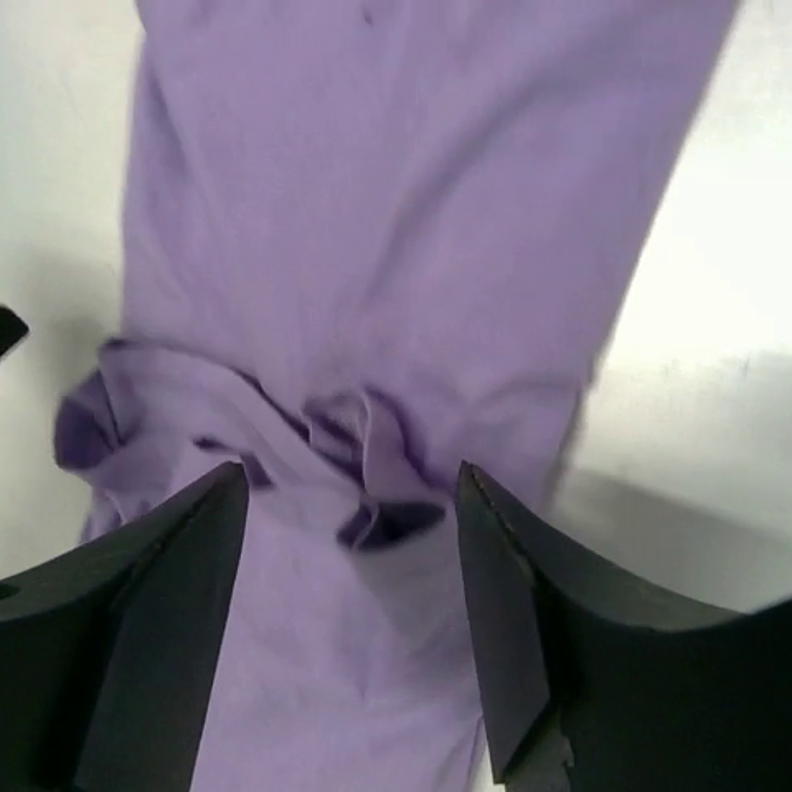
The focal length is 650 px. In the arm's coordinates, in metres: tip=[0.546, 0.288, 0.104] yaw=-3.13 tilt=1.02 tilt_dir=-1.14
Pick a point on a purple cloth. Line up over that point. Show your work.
Purple cloth: pixel (390, 205)
Where the gripper would land: (499, 455)
Error right in the image: about -0.043 m
Error up in the image: about 0.093 m
Image right, in the arm's axes = (cos(yaw), sin(yaw)) = (cos(-3.13), sin(-3.13)) = (-1.000, -0.012)
Image up, in the arm's axes = (-sin(yaw), cos(yaw)) = (0.012, -1.000)
Move = error right * image right + error up * image up = -0.043 * (-1.000, -0.012) + 0.093 * (0.012, -1.000) = (0.044, -0.092) m
New position = tip + move = (0.546, 0.288) + (0.044, -0.092) = (0.590, 0.196) m
Distance to move = sqrt(0.044^2 + (-0.092)^2) = 0.102 m
Lined up already (within 0.02 m)? 0.102 >= 0.02, so no
